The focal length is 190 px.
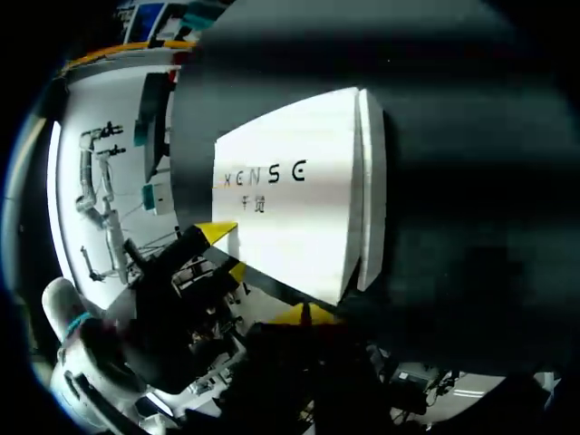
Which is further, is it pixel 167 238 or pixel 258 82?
pixel 167 238

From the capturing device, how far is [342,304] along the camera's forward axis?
19.9 centimetres

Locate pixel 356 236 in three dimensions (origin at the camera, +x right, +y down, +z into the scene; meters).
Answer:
(0.033, 0.003, 0.116)

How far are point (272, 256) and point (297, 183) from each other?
0.06m

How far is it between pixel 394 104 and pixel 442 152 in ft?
0.17

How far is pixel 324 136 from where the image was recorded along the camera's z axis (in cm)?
10.9

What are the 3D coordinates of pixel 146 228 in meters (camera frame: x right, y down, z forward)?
(-2.294, -0.054, 2.081)

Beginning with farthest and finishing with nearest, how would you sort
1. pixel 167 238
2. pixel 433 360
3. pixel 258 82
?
1. pixel 167 238
2. pixel 258 82
3. pixel 433 360

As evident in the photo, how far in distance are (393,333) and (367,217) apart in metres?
0.14

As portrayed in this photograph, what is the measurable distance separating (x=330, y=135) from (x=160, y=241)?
2879 mm

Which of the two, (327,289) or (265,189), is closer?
(327,289)

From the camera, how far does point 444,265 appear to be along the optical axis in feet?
0.40

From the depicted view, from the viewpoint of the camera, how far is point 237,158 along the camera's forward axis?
173mm

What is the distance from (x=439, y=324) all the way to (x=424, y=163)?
14.4 centimetres

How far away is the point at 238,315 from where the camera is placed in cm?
251.1

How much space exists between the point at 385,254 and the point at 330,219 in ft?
0.24

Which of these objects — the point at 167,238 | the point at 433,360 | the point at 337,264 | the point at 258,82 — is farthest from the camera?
the point at 167,238

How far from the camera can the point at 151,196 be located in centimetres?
195.9

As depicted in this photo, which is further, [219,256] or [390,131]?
[219,256]

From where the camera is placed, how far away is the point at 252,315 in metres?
2.17

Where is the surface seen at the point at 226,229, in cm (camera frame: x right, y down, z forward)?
(-7.5, -0.3, 17.5)

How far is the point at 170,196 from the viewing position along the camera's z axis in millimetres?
2222

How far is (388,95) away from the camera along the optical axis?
11.3 cm
